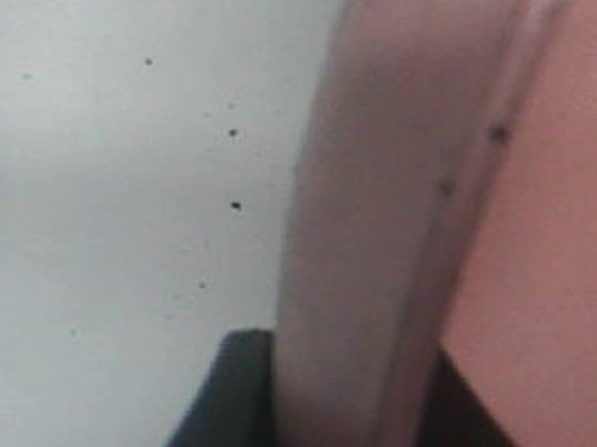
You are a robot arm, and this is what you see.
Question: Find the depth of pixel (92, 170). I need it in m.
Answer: around 0.193 meters

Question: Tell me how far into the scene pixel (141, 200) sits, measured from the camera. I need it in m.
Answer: around 0.199 meters

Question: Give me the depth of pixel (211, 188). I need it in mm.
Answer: around 204 millimeters

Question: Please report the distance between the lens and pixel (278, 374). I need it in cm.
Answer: around 9.7 centimeters

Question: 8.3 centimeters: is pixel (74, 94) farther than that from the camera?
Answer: yep

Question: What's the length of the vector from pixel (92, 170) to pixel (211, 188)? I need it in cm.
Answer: around 2.3 centimeters

